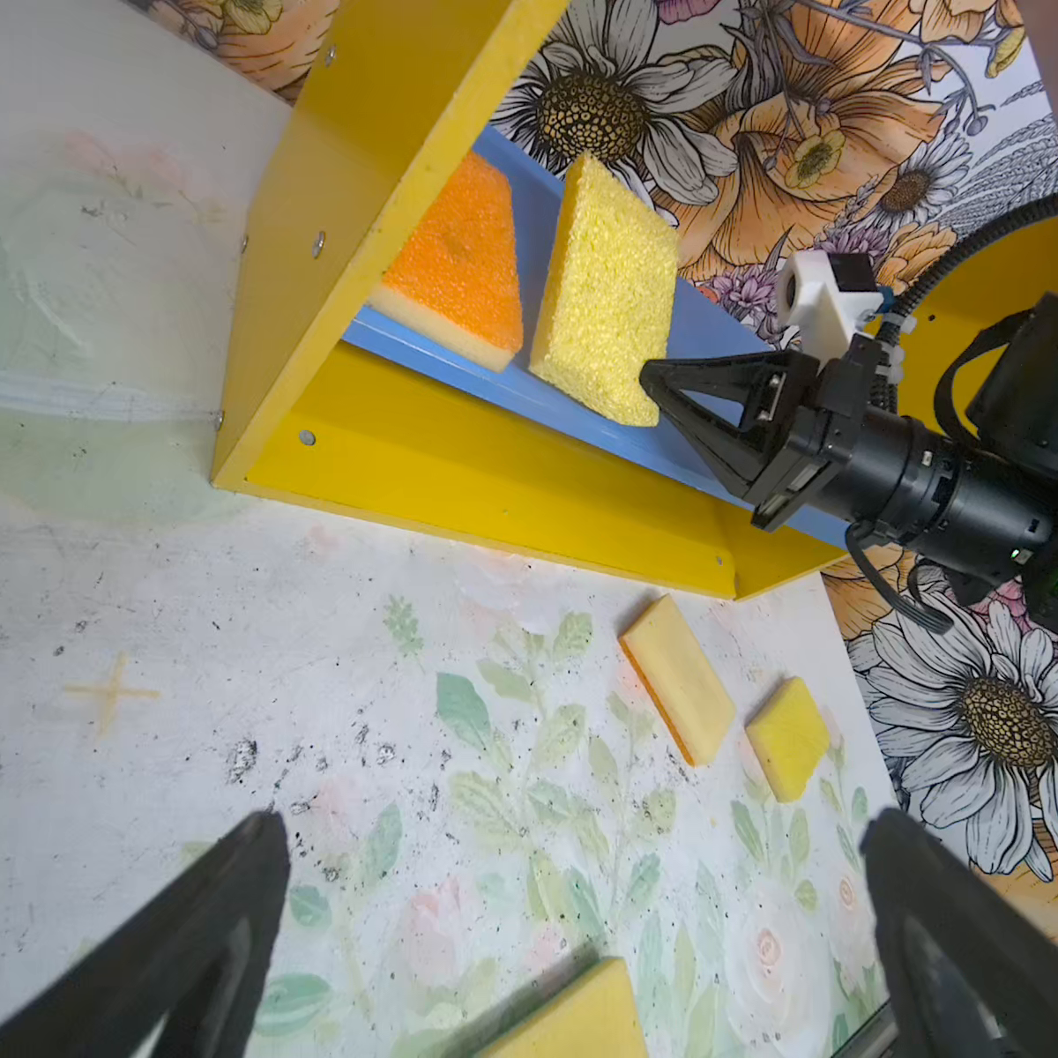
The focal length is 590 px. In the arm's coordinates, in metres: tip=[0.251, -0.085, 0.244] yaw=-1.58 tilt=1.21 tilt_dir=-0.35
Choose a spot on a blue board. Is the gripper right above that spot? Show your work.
Blue board: at (381, 328)
Spot straight below the gripper: (183, 923)
Offset right in the image ≈ -0.024 m (as if seen from straight overhead; perspective puts the point's pixel right of the landing spot)
Offset up in the image ≈ 0.183 m
Image right, in the arm's axes = (cos(yaw), sin(yaw)) = (cos(-1.58), sin(-1.58)) = (-0.009, -1.000)
Image up, in the arm's axes = (-sin(yaw), cos(yaw)) = (1.000, -0.009)
Move = offset right * image right + offset up * image up = -0.024 * (-0.009, -1.000) + 0.183 * (1.000, -0.009) = (0.183, 0.022) m
New position = tip + move = (0.251, -0.085) + (0.183, 0.022) = (0.434, -0.063) m
Length of the move = sqrt(0.183^2 + 0.022^2) = 0.184 m
Lined up (within 0.02 m)? 0.184 >= 0.02, so no
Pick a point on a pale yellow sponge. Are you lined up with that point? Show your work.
Pale yellow sponge: at (604, 324)
Spot straight below the gripper: (183, 923)
Offset right in the image ≈ 0.071 m
Offset up in the image ≈ 0.231 m
Image right, in the arm's axes = (cos(yaw), sin(yaw)) = (cos(-1.58), sin(-1.58)) = (-0.009, -1.000)
Image up, in the arm's axes = (-sin(yaw), cos(yaw)) = (1.000, -0.009)
Move = offset right * image right + offset up * image up = 0.071 * (-0.009, -1.000) + 0.231 * (1.000, -0.009) = (0.230, -0.073) m
New position = tip + move = (0.251, -0.085) + (0.230, -0.073) = (0.481, -0.158) m
Length of the move = sqrt(0.230^2 + (-0.073)^2) = 0.241 m
Lined up (within 0.02 m)? 0.241 >= 0.02, so no
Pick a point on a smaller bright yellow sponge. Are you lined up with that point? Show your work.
Smaller bright yellow sponge: at (586, 1023)
Spot straight below the gripper: (183, 923)
Offset right in the image ≈ 0.201 m
Offset up in the image ≈ -0.038 m
Image right, in the arm's axes = (cos(yaw), sin(yaw)) = (cos(-1.58), sin(-1.58)) = (-0.009, -1.000)
Image up, in the arm's axes = (-sin(yaw), cos(yaw)) = (1.000, -0.009)
Move = offset right * image right + offset up * image up = 0.201 * (-0.009, -1.000) + (-0.038) * (1.000, -0.009) = (-0.040, -0.201) m
New position = tip + move = (0.251, -0.085) + (-0.040, -0.201) = (0.211, -0.286) m
Length of the move = sqrt((-0.040)^2 + (-0.201)^2) = 0.205 m
Lined up (within 0.02 m)? 0.205 >= 0.02, so no
